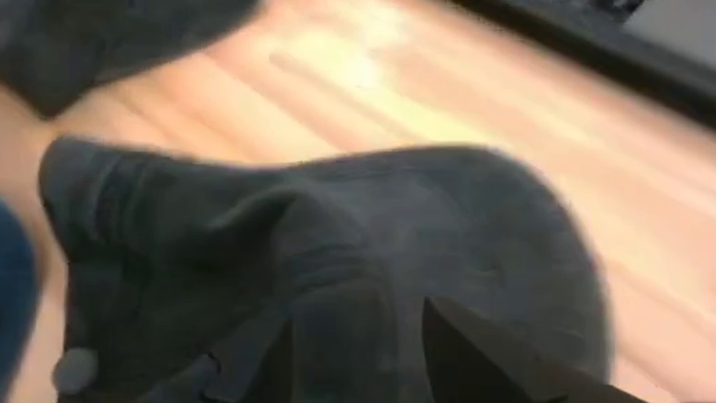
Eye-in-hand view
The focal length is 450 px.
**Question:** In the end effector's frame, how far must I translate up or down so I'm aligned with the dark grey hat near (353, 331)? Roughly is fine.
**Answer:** 3 centimetres down

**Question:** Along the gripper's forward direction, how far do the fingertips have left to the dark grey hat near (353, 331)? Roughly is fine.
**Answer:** 4 centimetres

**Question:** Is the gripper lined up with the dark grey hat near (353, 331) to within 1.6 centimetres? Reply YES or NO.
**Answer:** NO

